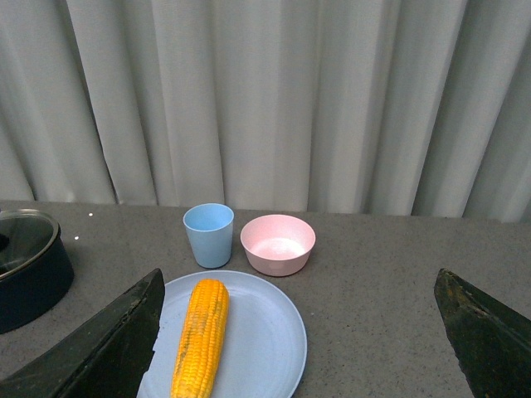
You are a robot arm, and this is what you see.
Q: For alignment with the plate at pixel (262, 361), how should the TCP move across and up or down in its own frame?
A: left: 12 millimeters, then down: 284 millimeters
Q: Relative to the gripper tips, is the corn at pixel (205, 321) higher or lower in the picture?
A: lower
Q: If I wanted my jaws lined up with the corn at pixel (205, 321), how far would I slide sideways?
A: left: 79 millimeters
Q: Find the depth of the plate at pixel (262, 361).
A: 386 millimeters
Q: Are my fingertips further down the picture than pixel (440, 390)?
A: no
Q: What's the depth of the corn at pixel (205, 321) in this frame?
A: 382 millimeters
